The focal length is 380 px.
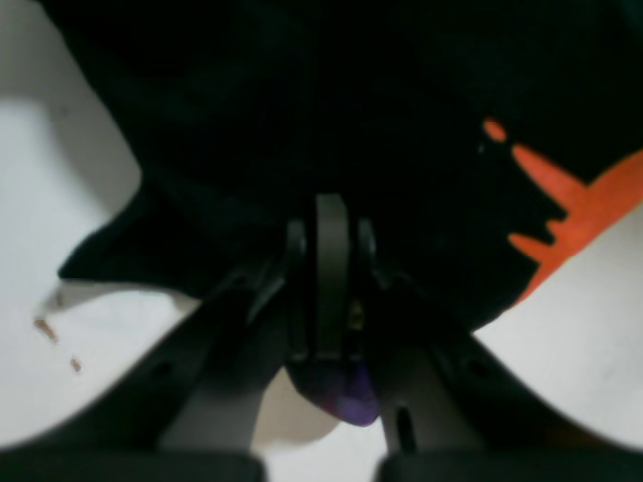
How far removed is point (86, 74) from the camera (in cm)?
12.4

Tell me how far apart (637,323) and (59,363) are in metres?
0.226

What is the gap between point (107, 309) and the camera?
0.419 ft

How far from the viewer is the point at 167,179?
0.396ft

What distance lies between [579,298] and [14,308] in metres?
0.212

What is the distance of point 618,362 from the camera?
0.161 meters

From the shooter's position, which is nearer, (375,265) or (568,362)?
(375,265)

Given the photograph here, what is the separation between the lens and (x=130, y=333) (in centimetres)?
12.8

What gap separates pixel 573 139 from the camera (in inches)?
5.77

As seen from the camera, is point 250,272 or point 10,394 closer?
point 250,272

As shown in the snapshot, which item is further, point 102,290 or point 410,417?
point 102,290

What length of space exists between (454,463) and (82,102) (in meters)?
0.146

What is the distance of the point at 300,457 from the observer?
0.141 meters

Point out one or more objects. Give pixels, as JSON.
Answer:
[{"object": "purple scrap", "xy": [339, 400]}]

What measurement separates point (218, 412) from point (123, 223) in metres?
0.083

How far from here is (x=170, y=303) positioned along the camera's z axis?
0.418ft

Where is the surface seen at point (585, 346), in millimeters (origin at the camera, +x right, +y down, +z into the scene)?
(112, 45, 159)

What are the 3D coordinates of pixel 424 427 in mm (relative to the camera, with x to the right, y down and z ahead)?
(18, 33, 67)
